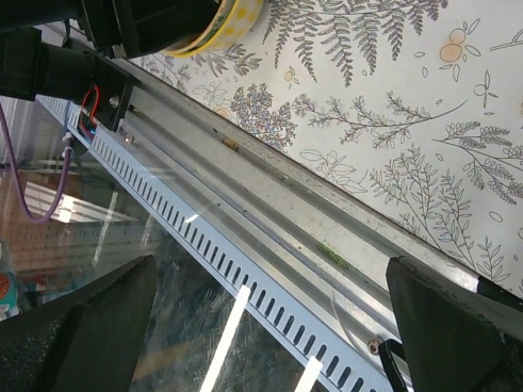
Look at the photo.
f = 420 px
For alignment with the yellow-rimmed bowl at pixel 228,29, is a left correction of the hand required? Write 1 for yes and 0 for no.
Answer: 1
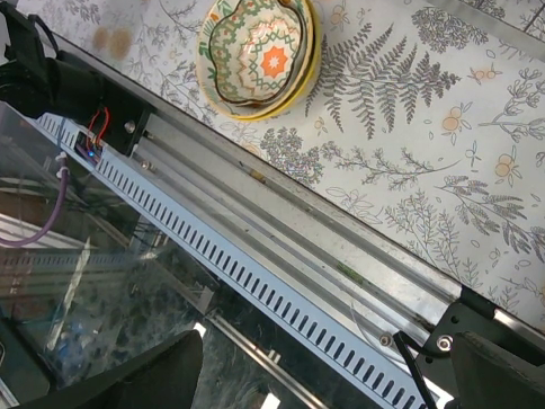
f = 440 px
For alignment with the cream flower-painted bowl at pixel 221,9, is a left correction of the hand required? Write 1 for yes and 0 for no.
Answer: 1
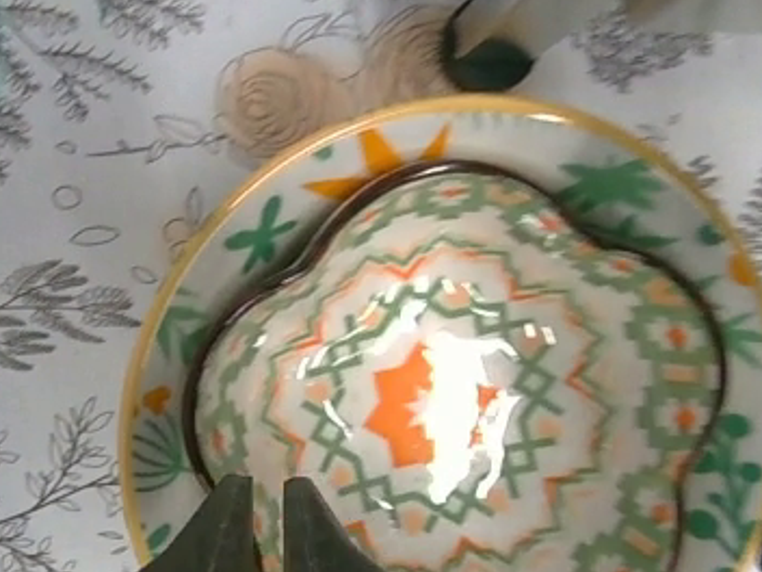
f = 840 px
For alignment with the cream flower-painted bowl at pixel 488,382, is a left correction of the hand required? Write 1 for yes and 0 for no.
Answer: 0
